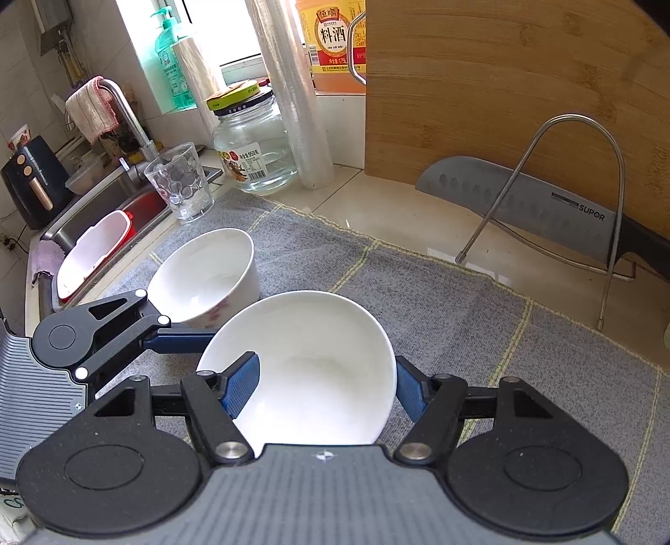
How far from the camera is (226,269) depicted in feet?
0.98

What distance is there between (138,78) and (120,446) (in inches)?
36.95

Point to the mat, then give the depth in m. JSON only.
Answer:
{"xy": [461, 319], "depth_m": 0.225}

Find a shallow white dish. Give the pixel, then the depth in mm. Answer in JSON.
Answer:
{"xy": [318, 365], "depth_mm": 169}

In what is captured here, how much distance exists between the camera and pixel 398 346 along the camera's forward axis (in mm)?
223

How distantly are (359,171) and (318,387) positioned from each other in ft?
1.07

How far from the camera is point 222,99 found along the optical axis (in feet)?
1.06

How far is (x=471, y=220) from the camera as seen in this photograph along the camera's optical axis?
29.4 centimetres

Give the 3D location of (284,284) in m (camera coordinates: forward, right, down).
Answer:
(0.290, -0.036, -0.003)

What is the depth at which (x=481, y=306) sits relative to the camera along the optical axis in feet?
0.75

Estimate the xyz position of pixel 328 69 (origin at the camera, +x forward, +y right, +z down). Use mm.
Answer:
(321, 6, -272)

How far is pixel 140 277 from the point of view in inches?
14.23

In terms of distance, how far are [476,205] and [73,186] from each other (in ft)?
3.80

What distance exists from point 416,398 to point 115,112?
0.73 meters

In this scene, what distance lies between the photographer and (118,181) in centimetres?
82.2

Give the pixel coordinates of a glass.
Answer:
(184, 185)

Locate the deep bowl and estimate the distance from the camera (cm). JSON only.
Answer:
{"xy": [210, 273], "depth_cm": 30.0}

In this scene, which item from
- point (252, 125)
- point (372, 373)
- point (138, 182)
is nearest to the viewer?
point (372, 373)

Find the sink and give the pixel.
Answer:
(96,218)

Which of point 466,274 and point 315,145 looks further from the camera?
point 315,145

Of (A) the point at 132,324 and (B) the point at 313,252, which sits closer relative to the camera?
(A) the point at 132,324

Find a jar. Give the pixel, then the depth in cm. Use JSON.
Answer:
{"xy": [251, 143], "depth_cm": 35.9}

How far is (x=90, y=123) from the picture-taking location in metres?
0.47
